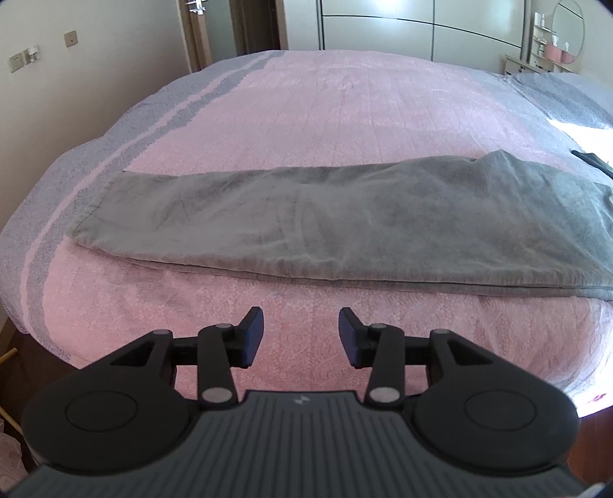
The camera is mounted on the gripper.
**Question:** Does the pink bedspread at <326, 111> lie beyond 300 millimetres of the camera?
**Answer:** Yes.

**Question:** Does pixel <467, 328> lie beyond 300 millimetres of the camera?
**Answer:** No.

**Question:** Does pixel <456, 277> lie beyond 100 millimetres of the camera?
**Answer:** Yes.

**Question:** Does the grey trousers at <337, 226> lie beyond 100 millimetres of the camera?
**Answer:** Yes.

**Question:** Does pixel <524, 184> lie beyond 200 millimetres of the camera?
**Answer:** Yes.

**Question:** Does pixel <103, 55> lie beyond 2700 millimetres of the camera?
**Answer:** No.

